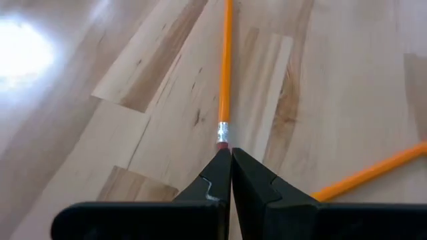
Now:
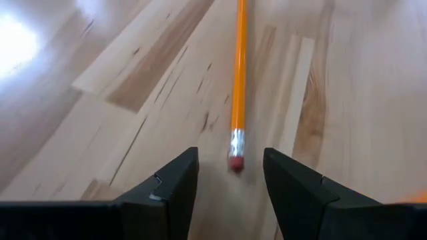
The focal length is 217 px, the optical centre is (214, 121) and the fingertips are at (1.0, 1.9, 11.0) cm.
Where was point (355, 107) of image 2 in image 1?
[324, 96]
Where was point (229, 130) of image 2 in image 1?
[217, 122]
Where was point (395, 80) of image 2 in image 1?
[362, 71]
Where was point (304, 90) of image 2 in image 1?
[281, 84]
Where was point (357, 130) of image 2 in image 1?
[325, 116]
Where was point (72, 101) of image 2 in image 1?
[93, 107]
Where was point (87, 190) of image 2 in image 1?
[111, 174]
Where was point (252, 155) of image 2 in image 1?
[235, 141]
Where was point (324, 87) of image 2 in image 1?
[299, 80]
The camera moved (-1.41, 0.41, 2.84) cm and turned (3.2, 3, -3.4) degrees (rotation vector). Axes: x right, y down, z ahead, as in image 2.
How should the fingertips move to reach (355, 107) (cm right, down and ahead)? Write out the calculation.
In image 1: (324, 96)
Lens distortion: small
Without the rotation = (324, 96) rotated by (-3.2, -3, 3.4) degrees = (311, 115)
Disparity in x = 311 - 355 = -44 px
Pixels from centre = 311 - 214 = 97 px
Depth = (focal length · move right - pixels from centre · move ahead) / disparity = (217 · (-1.41) - 97 · 2.84) / (-44) = (-305.97 - 275.48) / (-44) = -581.45 / (-44) = 13.2 cm
Right of the camera = (x - centre x) · depth / focal length = (355 - 214) · 13.2 / 217 = 8.6 cm
Down from the camera = (y - centre y) · depth / focal length = (107 - 121) · 13.2 / 217 = -0.9 cm
Offset = (right, down, depth) - fingertips = (8.6, -0.9, 13.2) - (1.0, 1.9, 11.0) = (7.6, -2.8, 2.2) cm
Is that point where the fingertips would close? no
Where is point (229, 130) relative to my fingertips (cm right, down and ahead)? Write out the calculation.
In image 1: (217, 122)
Lens distortion: small
Without the rotation = (217, 122) rotated by (-3.2, -3, 3.4) degrees = (205, 134)
Disparity in x = 205 - 229 = -24 px
Pixels from centre = 205 - 214 = -9 px
Depth = (focal length · move right - pixels from centre · move ahead) / disparity = (217 · (-1.41) - (-9) · 2.84) / (-24) = (-305.97 - (-25.56)) / (-24) = -280.41 / (-24) = 11.7 cm
Right of the camera = (x - centre x) · depth / focal length = (229 - 214) · 11.7 / 217 = 0.8 cm
Down from the camera = (y - centre y) · depth / focal length = (130 - 121) · 11.7 / 217 = 0.5 cm
Offset = (right, down, depth) - fingertips = (0.8, 0.5, 11.7) - (1.0, 1.9, 11.0) = (-0.2, -1.4, 0.7) cm
Is that point where the fingertips would close? maybe
